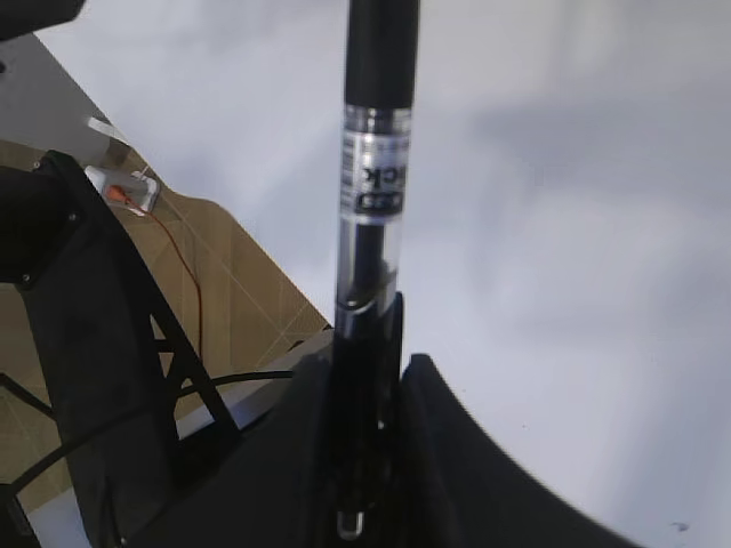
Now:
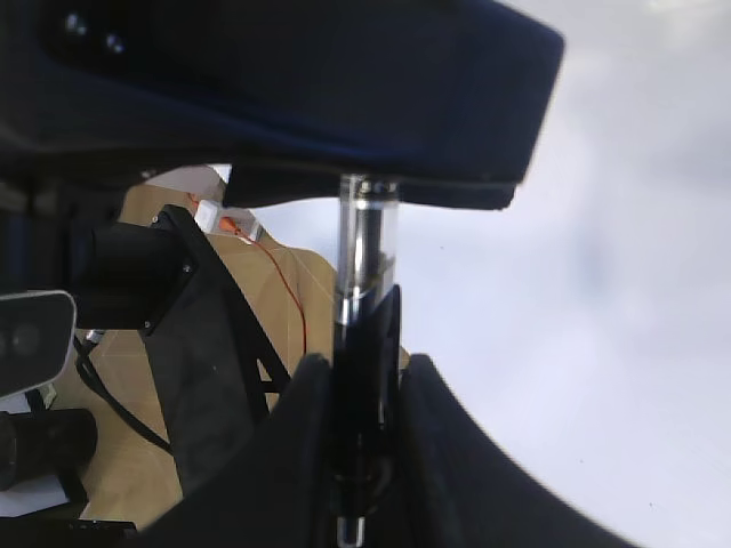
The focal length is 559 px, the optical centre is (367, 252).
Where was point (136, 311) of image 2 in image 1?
[14, 264]
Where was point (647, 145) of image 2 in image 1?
[532, 101]
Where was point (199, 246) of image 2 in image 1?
[86, 193]
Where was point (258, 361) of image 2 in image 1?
[151, 317]
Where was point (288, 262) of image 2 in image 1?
[184, 235]
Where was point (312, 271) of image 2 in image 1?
[209, 243]
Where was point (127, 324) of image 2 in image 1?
[3, 278]
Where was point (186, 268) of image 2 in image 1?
[72, 217]
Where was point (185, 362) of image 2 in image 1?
[69, 318]
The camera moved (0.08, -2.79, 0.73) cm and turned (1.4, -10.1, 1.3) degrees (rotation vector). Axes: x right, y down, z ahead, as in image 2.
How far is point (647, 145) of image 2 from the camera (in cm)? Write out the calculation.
Match in image 1: (532, 101)
Lens distortion: small
Without the rotation = (532, 101) rotated by (-1.4, 10.1, -1.3) degrees = (641, 100)
Parallax in y = 100 - 145 = -45 px
Pixels from centre = 100 - 252 = -152 px
Depth = (focal length * move down - pixels from centre * move ahead) / parallax = (559 * (-2.79) - (-152) * 0.73) / (-45) = (-1559.61 - (-110.96)) / (-45) = -1448.65 / (-45) = 32.2 cm
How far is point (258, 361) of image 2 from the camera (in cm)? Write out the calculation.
Match in image 1: (151, 317)
Lens distortion: small
Without the rotation = (151, 317) rotated by (-1.4, 10.1, -1.3) degrees = (259, 331)
Parallax in y = 331 - 361 = -30 px
Pixels from centre = 331 - 252 = 79 px
Depth = (focal length * move down - pixels from centre * move ahead) / parallax = (559 * (-2.79) - 79 * 0.73) / (-30) = (-1559.61 - 57.67) / (-30) = -1617.28 / (-30) = 53.9 cm
